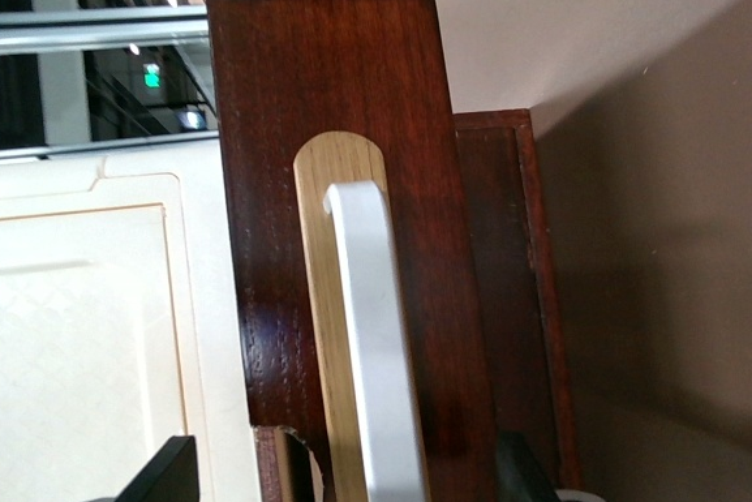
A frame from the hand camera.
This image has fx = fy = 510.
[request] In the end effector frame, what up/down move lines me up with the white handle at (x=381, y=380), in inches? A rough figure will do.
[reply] 1 inch up
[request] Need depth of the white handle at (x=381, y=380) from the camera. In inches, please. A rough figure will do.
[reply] 5 inches
